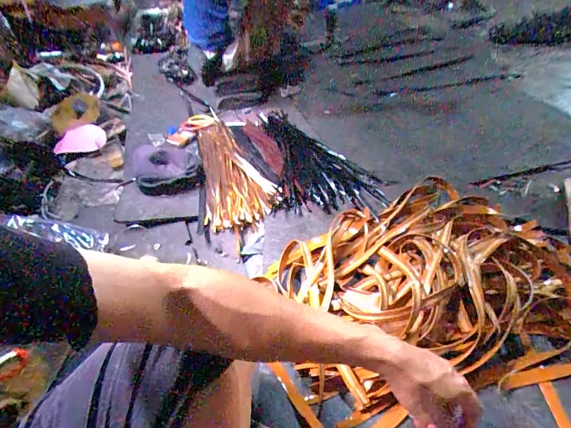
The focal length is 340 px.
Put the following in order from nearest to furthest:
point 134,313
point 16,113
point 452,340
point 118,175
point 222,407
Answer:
point 134,313, point 222,407, point 452,340, point 118,175, point 16,113

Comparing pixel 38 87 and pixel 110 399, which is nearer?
pixel 110 399

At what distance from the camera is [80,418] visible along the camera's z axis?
1.034 ft

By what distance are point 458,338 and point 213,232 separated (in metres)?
0.547

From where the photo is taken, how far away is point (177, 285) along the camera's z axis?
312 mm

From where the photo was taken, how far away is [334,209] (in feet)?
2.496

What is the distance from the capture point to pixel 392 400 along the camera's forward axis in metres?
0.451

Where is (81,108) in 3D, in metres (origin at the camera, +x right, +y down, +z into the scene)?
(-0.790, -0.408, 1.308)

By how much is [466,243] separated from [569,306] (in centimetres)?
16.6

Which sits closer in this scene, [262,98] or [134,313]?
[134,313]

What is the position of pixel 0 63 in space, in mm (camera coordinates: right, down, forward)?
(-1102, -583, 1309)

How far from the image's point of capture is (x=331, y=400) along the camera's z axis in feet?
1.552

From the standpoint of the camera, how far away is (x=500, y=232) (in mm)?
539

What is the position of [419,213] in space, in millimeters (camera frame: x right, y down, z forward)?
(246, 0, 616)

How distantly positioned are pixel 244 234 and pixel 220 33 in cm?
81.3

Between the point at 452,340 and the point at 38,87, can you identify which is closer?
the point at 452,340

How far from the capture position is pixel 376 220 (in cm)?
68.6

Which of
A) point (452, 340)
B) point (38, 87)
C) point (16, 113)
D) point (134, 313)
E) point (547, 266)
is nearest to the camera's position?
point (134, 313)

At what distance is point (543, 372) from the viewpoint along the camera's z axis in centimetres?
44.6

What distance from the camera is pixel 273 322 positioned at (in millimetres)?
328

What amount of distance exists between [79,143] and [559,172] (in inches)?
54.02

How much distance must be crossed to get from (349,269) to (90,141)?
100.4 cm

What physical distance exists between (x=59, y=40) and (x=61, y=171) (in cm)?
97.5
